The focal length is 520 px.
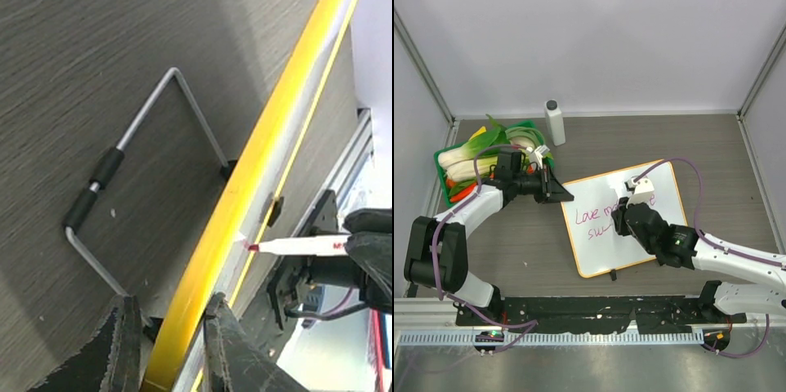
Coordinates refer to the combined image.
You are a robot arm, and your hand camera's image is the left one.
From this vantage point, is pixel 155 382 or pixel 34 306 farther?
pixel 34 306

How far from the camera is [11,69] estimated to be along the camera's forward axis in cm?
25.5

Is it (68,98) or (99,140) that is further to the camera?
(99,140)

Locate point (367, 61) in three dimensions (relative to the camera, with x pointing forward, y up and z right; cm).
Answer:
(75.1, 18.7, 24.0)

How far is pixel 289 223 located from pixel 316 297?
12.5 centimetres

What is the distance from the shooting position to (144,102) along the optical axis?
34.4 cm

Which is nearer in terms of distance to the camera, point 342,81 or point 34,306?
point 34,306

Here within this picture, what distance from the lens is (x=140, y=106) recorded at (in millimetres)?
341

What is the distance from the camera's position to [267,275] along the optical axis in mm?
532

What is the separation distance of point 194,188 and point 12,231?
0.17 meters

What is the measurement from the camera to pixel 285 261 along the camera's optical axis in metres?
0.56

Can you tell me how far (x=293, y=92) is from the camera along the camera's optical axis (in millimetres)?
157

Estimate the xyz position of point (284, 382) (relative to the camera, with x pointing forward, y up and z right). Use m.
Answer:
(0.085, -0.031, 0.015)

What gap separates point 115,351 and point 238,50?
0.38 meters

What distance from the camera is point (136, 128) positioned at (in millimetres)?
338

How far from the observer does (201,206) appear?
1.353ft

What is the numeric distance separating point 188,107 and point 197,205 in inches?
2.94
